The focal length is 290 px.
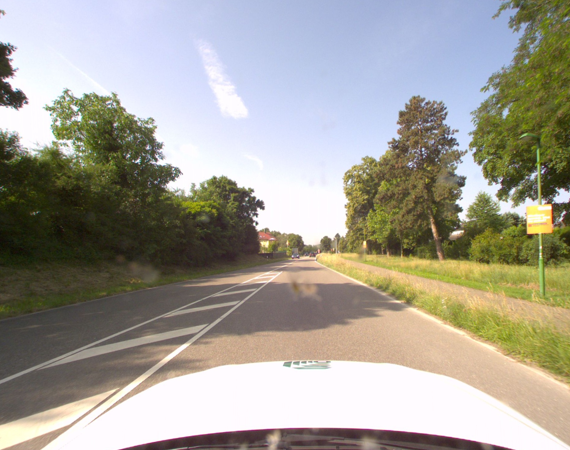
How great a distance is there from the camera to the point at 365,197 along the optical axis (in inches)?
1907

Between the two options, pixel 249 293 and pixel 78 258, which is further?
pixel 78 258

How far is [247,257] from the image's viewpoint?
160ft

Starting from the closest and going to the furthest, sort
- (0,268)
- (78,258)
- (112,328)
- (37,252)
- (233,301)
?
1. (112,328)
2. (233,301)
3. (0,268)
4. (37,252)
5. (78,258)

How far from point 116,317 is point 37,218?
1083 centimetres

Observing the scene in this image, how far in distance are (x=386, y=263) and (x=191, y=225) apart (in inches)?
752

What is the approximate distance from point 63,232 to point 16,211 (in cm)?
295

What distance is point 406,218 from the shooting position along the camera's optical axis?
2741 centimetres

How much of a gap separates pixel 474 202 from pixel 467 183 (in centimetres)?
1200

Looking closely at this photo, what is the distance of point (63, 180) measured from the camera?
17.4 meters

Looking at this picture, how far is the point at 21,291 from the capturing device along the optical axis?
12.0m

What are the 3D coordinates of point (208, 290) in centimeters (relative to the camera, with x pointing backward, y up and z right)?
(-1241, -275, -319)

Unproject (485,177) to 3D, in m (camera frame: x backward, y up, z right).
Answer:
(-25.44, 4.12, 17.94)

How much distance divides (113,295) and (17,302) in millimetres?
2874

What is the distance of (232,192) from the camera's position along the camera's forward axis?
4802 centimetres

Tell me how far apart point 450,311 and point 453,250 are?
31962 mm

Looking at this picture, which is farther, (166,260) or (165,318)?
(166,260)

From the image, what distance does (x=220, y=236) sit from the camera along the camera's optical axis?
33136 mm

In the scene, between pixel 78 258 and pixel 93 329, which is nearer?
pixel 93 329

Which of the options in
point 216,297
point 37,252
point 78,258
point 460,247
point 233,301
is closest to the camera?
point 233,301

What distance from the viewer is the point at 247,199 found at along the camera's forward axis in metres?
49.2

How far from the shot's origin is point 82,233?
18502 millimetres

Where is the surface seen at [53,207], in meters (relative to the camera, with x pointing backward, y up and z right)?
(-17.28, 0.86, -12.75)
